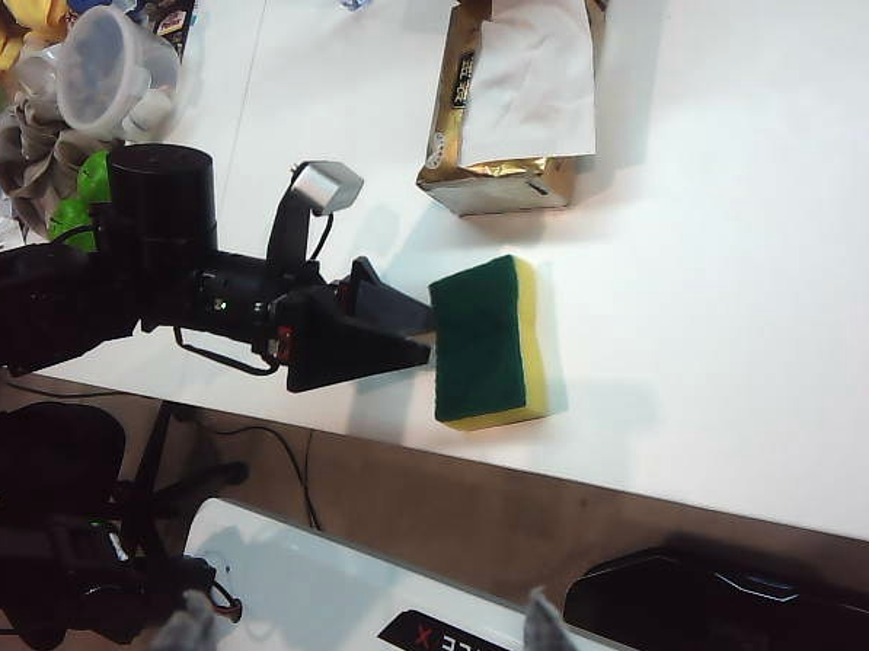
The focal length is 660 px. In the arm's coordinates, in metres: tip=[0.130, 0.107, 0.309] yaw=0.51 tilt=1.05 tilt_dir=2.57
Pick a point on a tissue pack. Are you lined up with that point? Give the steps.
Tissue pack: at (518, 182)
Where the gripper would land, going straight down: (825, 588)
Gap right in the image ≈ -0.126 m
Gap up in the image ≈ 0.238 m
Image right, in the arm's axes = (cos(yaw), sin(yaw)) = (cos(0.51), sin(0.51)) = (0.873, 0.488)
Image up, in the arm's axes = (-sin(yaw), cos(yaw)) = (-0.488, 0.873)
Move = gap right × image right + gap up × image up = -0.126 × (0.873, 0.488) + 0.238 × (-0.488, 0.873) = (-0.226, 0.146) m
Goal = tip + move = (0.130, 0.107) + (-0.226, 0.146) = (-0.096, 0.253) m
Distance to move = √((-0.226)² + 0.146²) = 0.269 m
Lined up (within 0.02 m)? 0.269 ≥ 0.02, so no
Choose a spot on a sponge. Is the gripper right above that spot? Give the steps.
Sponge: at (489, 364)
Where the gripper would land, going straight down: (825, 588)
Gap right in the image ≈ -0.164 m
Gap up in the image ≈ 0.128 m
Image right, in the arm's axes = (cos(yaw), sin(yaw)) = (cos(0.51), sin(0.51)) = (0.873, 0.488)
Image up, in the arm's axes = (-sin(yaw), cos(yaw)) = (-0.488, 0.873)
Move = gap right × image right + gap up × image up = -0.164 × (0.873, 0.488) + 0.128 × (-0.488, 0.873) = (-0.206, 0.032) m
Goal = tip + move = (0.130, 0.107) + (-0.206, 0.032) = (-0.076, 0.139) m
Distance to move = √((-0.206)² + 0.032²) = 0.208 m
Lined up (within 0.02 m)? 0.208 ≥ 0.02, so no
